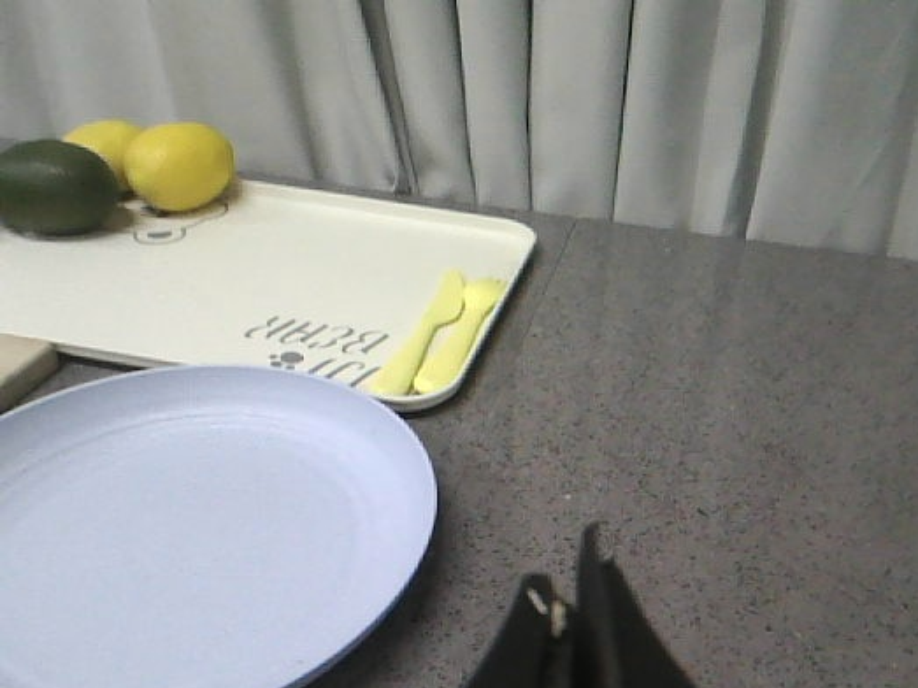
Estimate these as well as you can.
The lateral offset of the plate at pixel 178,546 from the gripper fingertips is 17.3 centimeters to the left.
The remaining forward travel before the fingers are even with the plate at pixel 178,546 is 24.1 centimeters.
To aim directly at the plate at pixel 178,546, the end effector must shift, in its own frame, down.
